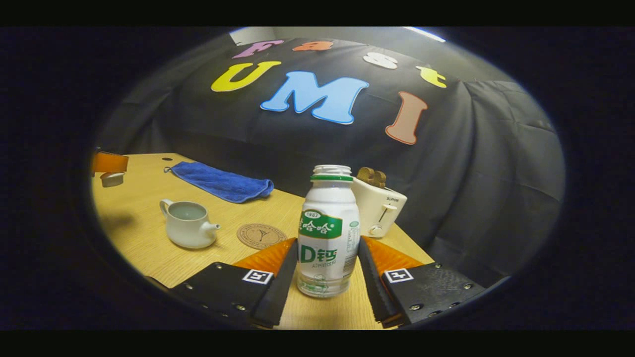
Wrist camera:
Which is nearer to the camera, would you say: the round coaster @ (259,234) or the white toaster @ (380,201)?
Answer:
The round coaster
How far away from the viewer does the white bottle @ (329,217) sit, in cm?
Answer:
Approximately 12.0 cm
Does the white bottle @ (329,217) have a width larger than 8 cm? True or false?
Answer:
False
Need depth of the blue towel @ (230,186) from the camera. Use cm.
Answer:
Approximately 41.1 cm
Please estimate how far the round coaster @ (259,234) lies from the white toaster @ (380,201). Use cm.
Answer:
Approximately 27.3 cm
